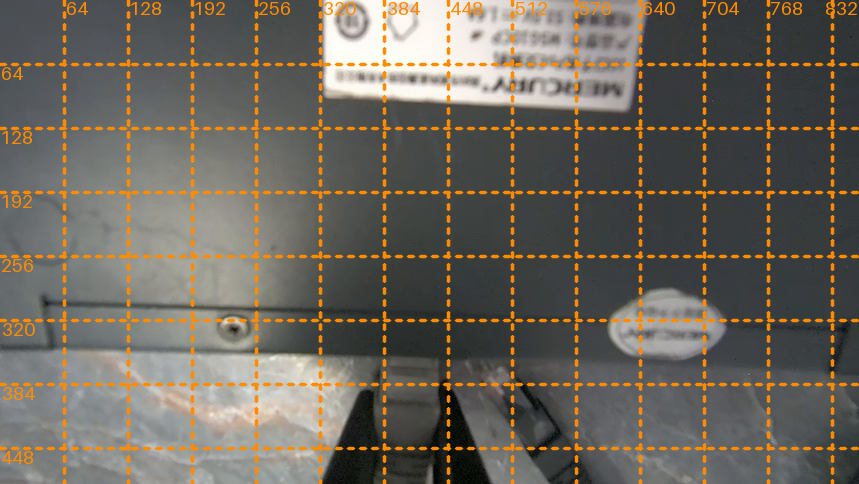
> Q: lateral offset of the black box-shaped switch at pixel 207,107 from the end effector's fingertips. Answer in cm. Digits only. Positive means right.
-2.9
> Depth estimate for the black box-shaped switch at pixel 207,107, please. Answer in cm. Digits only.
5.8
